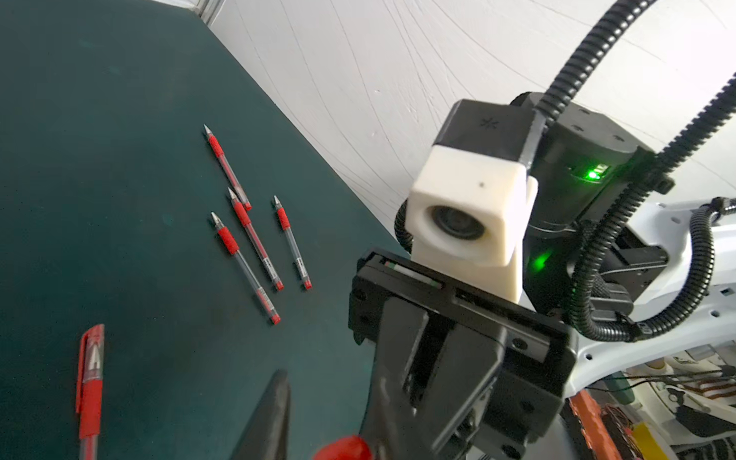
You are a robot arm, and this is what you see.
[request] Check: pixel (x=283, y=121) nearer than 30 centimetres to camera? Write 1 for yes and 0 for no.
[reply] 0
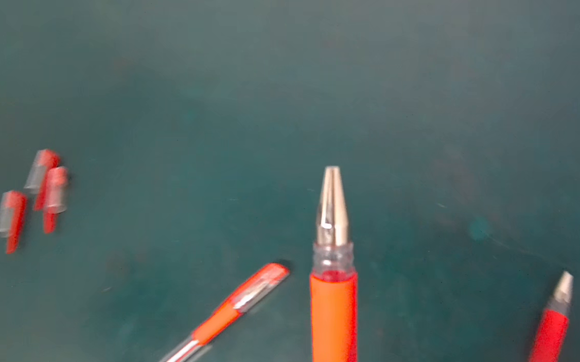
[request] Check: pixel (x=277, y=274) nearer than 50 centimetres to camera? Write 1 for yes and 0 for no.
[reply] 1
